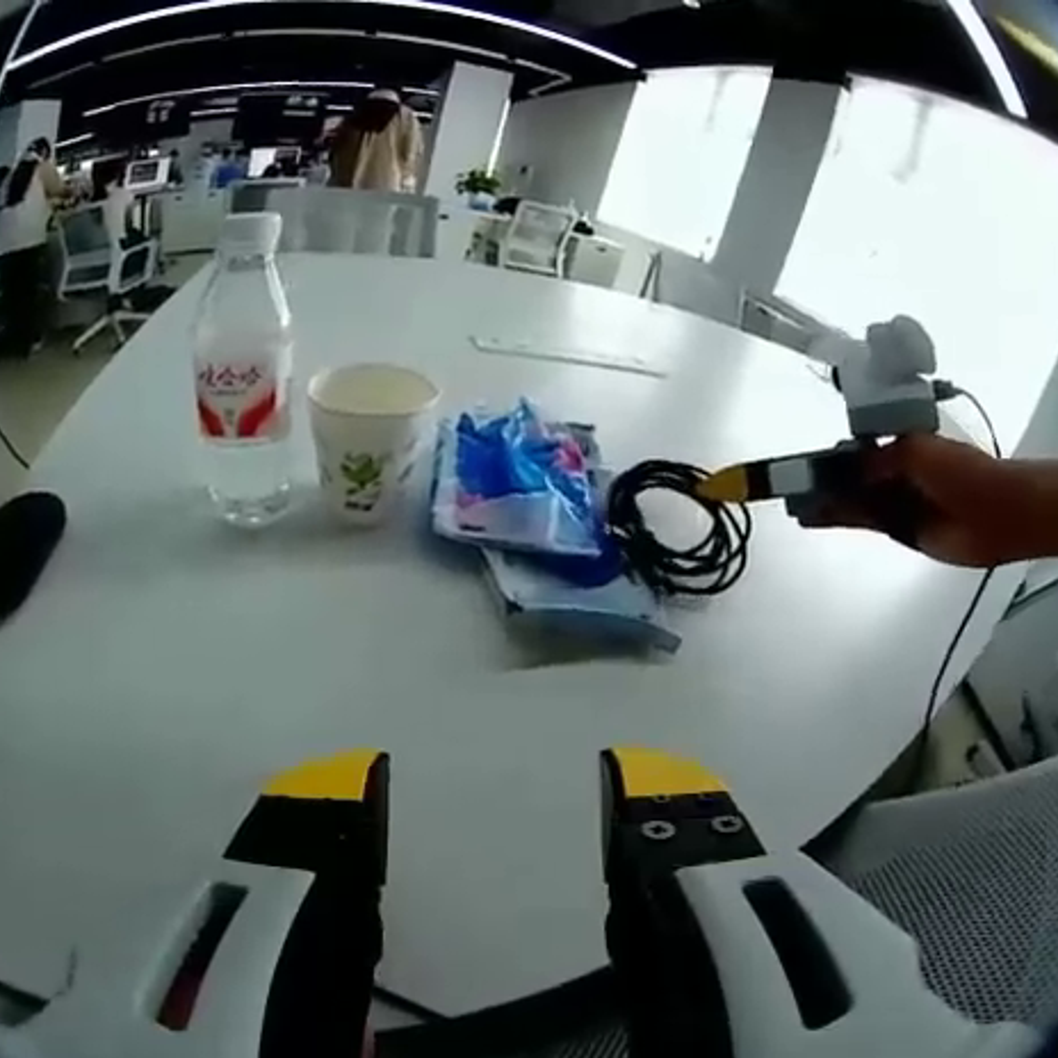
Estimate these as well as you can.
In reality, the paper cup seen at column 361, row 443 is 5.8 cm wide.
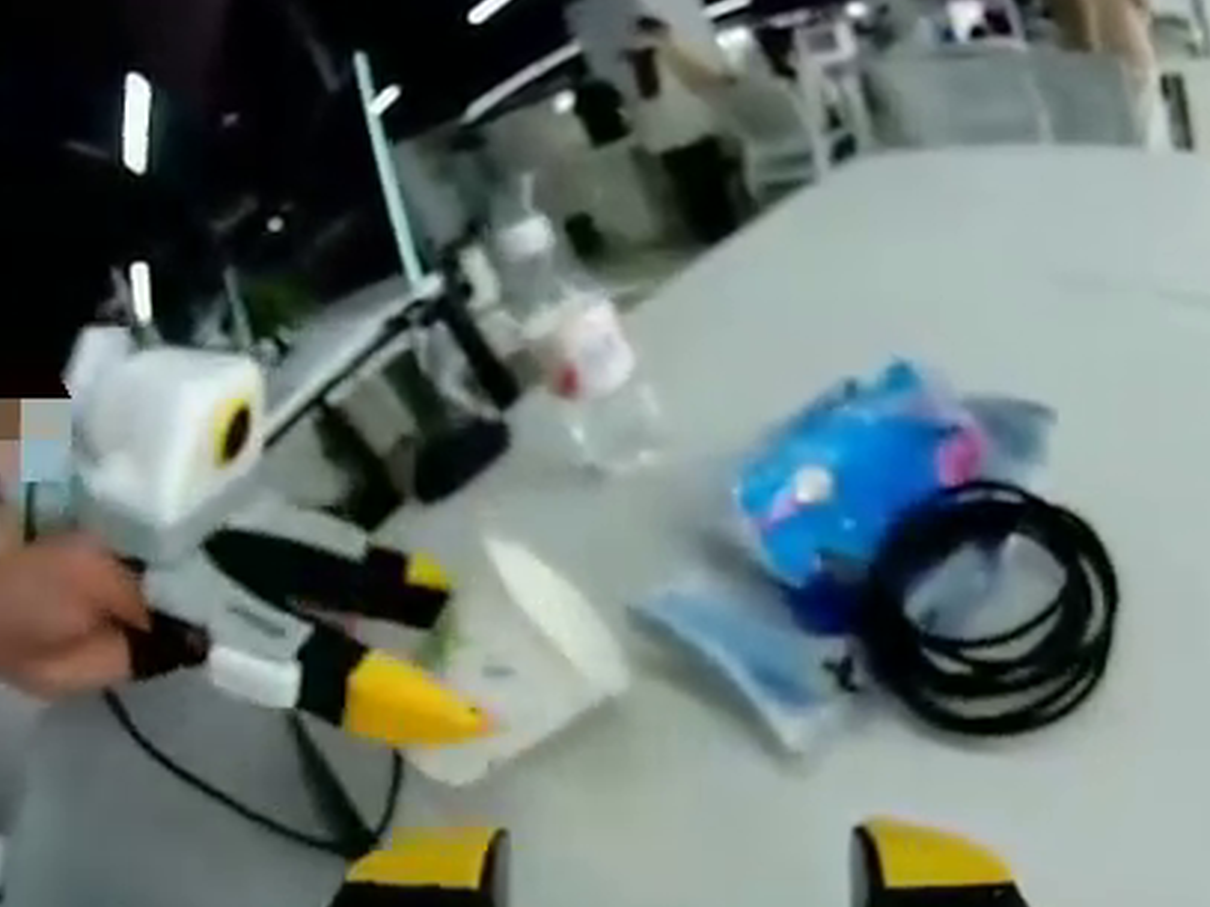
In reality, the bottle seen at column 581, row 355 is 5.6 cm wide.
